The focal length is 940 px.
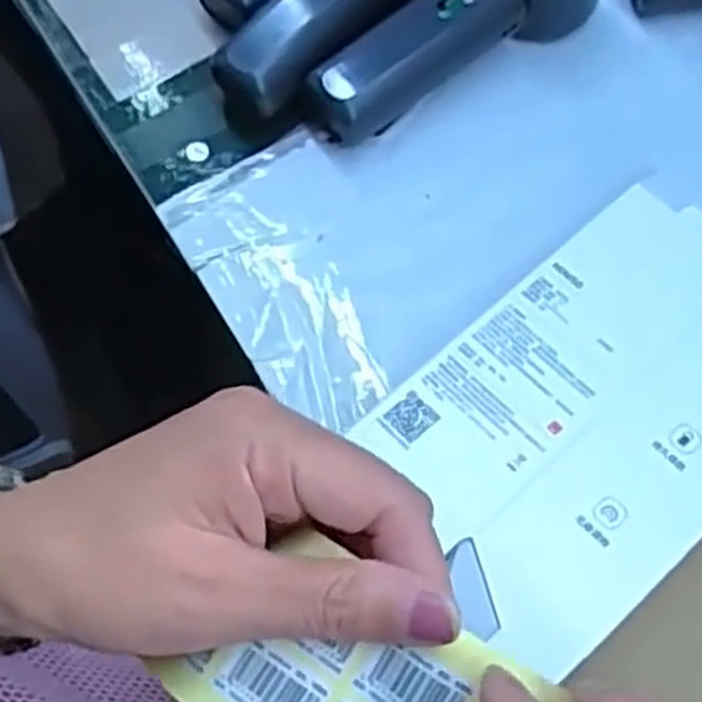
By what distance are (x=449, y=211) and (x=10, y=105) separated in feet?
1.373

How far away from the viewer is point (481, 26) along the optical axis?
43.5 cm

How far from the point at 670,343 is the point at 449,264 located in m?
0.102

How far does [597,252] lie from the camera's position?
39.5 centimetres

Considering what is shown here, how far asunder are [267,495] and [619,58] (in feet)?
1.049

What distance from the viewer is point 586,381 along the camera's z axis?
0.366m

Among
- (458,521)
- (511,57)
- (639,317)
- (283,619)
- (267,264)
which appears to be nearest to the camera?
(283,619)

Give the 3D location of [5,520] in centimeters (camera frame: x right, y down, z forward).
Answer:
(-9.4, 4.6, 25.5)

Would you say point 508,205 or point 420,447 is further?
point 508,205

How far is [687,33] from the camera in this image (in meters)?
0.468

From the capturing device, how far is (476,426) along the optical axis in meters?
0.360

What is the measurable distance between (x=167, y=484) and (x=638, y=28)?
34.9cm

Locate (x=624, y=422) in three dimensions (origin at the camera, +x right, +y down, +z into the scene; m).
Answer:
(0.105, 0.028, 0.356)

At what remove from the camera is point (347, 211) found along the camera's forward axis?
1.418 feet

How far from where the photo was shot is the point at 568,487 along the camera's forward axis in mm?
346

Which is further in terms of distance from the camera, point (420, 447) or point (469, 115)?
point (469, 115)

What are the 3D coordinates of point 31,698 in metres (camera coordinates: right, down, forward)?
(-0.122, 0.133, 0.351)

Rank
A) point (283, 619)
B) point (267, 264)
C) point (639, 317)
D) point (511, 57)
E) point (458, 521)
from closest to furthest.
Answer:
point (283, 619), point (458, 521), point (639, 317), point (267, 264), point (511, 57)

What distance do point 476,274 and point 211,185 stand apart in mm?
127

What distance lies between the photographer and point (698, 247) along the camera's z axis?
39.5 cm

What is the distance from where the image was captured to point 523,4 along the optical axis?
0.437 m

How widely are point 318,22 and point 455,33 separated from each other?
0.202 feet

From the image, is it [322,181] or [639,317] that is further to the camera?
[322,181]
